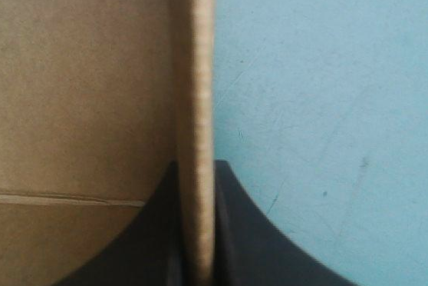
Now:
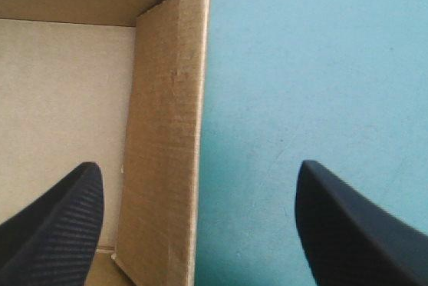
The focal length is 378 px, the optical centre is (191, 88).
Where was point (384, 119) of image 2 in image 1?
[349, 46]
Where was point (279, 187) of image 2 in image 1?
[235, 108]
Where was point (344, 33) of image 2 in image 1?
out of view
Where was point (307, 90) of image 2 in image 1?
[273, 12]
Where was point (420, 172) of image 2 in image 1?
[381, 102]
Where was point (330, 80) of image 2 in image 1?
[298, 3]
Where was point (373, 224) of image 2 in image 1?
on the gripper
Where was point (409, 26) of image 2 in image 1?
out of view
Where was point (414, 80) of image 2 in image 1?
[384, 8]
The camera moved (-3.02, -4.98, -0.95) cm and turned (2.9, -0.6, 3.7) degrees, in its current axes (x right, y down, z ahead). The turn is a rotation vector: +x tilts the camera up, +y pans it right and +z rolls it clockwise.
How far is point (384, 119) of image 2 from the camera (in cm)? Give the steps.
In image 1: (349, 46)
Lens distortion: small
Without the rotation = (349, 46) rotated by (-2.9, 0.6, -3.7) degrees = (350, 55)
Shift in y = 55 − 119 = -64 px
Pixels from centre = 55 − 88 = -33 px
Depth = (focal length × move down − pixels from centre × move ahead) / shift = (378 × (-4.98) − (-33) × (-0.95)) / (-64) = (-1882.44 − 31.35) / (-64) = -1913.79 / (-64) = 29.9 cm
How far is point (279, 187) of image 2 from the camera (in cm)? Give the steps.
In image 1: (235, 108)
Lens distortion: small
Without the rotation = (235, 108) rotated by (-2.9, 0.6, -3.7) degrees = (241, 124)
Shift in y = 124 − 187 = -63 px
Pixels from centre = 124 − 88 = 36 px
Depth = (focal length × move down − pixels from centre × move ahead) / shift = (378 × (-4.98) − 36 × (-0.95)) / (-63) = (-1882.44 − (-34.2)) / (-63) = -1848.24 / (-63) = 29.3 cm
